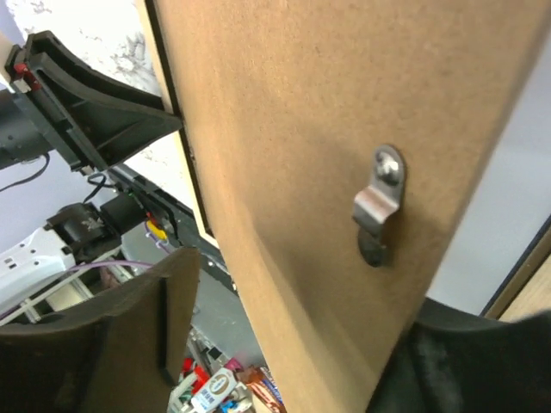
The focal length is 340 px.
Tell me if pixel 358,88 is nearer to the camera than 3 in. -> yep
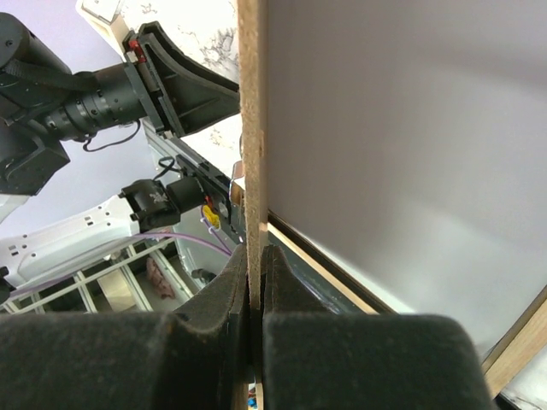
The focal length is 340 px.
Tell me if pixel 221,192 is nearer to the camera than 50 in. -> yep
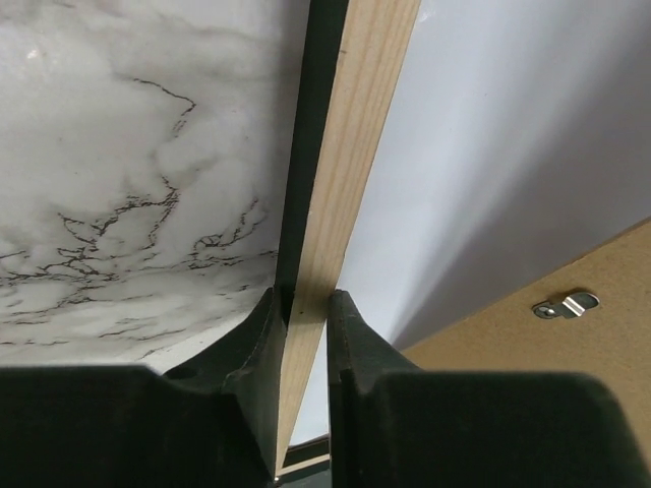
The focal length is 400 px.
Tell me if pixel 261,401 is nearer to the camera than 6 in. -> yep
